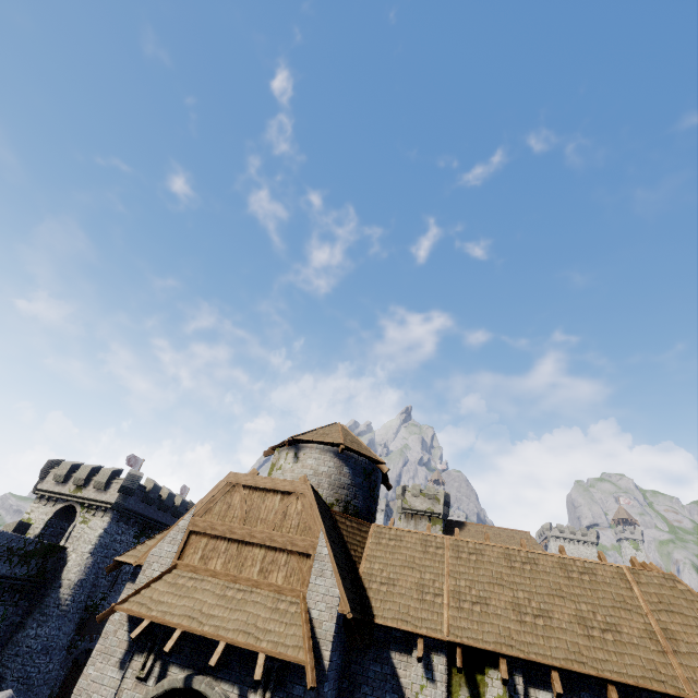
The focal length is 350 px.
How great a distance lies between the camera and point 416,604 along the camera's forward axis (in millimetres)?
11375

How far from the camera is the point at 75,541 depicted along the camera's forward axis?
30453 millimetres

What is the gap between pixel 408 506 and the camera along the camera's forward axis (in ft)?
171

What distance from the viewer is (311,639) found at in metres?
8.58

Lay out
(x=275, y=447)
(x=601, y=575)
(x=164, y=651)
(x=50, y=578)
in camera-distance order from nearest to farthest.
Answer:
(x=164, y=651) → (x=601, y=575) → (x=275, y=447) → (x=50, y=578)

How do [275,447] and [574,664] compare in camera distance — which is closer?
[574,664]

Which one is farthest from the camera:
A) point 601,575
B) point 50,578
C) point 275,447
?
point 50,578

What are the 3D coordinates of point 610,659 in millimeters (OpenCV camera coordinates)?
(7245, 8606, 9680)

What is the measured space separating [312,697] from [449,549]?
6924mm

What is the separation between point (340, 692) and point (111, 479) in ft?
105

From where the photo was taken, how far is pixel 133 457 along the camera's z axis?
4375 cm

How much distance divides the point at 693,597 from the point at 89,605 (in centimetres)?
4018

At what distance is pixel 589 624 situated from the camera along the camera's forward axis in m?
10.5

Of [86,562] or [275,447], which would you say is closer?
[275,447]

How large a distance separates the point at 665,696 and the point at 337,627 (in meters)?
8.55

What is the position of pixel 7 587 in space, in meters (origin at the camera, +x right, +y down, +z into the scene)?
(-25.62, 17.86, 26.16)

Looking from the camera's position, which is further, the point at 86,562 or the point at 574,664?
the point at 86,562

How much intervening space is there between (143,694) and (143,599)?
2.07m

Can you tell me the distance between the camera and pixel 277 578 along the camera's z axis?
33.1 ft

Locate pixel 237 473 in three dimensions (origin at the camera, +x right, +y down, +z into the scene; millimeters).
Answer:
(-3931, 4392, 12273)

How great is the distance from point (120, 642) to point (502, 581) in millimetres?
11829

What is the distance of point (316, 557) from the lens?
1013cm

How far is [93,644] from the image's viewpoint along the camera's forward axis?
98.1 feet
